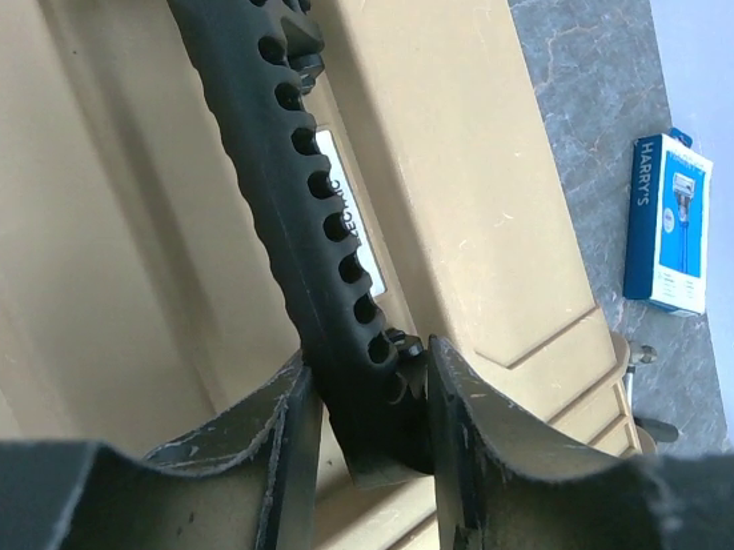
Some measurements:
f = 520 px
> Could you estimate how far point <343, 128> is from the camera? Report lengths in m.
I'd estimate 0.174 m.
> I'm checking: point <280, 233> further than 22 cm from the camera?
No
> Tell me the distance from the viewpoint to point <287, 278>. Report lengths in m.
0.117 m from the camera.
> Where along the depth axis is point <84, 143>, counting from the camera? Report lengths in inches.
Maybe 4.8 in.
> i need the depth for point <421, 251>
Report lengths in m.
Its depth is about 0.172 m.
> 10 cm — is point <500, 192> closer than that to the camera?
No
